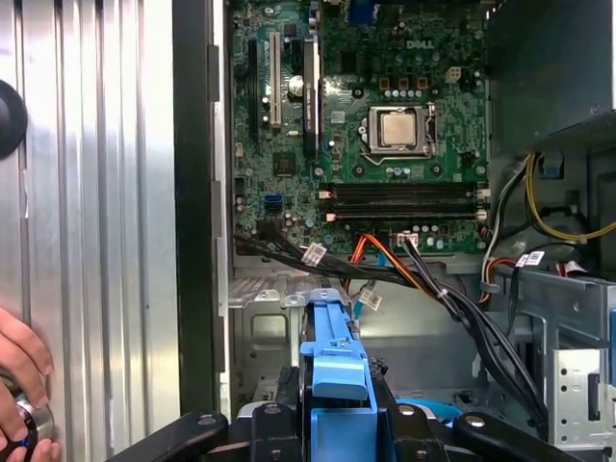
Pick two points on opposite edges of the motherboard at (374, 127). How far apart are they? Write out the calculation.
True span ≈ 24.5 cm
Endpoints: (233, 127), (485, 127)
Span in pixels = 485 - 233 = 252 px
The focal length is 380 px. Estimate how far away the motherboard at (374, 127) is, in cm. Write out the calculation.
Distance = focal length · true span / span in pixels = 380 · 24.5 / 252 = 36.9 cm
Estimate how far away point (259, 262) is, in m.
0.37
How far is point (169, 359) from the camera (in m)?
0.38
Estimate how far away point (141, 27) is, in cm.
37.9
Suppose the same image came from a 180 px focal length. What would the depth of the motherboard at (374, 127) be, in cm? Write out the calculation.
Distance = focal length · true span / span in pixels = 180 · 24.5 / 252 = 17.5 cm
